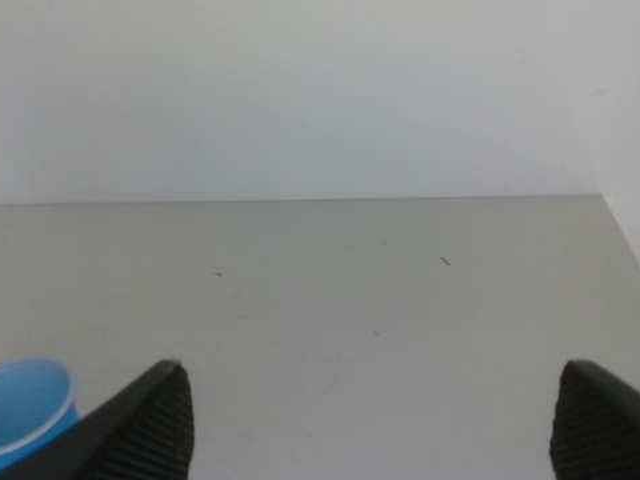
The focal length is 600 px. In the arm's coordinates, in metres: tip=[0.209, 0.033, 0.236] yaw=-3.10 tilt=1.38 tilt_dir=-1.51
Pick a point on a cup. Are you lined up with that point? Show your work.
Cup: at (7, 411)
Spot straight below the gripper: below the image
Error right in the image ~ -0.222 m
Error up in the image ~ 0.171 m
Image right, in the arm's axes = (cos(yaw), sin(yaw)) = (cos(-3.10), sin(-3.10)) = (-0.999, -0.042)
Image up, in the arm's axes = (-sin(yaw), cos(yaw)) = (0.042, -0.999)
Move = error right * image right + error up * image up = -0.222 * (-0.999, -0.042) + 0.171 * (0.042, -0.999) = (0.229, -0.162) m
Goal = tip + move = (0.209, 0.033) + (0.229, -0.162) = (0.438, -0.129) m
Distance to move = sqrt(0.229**2 + (-0.162)**2) = 0.281 m
Lined up (within 0.02 m)? 0.281 >= 0.02, so no
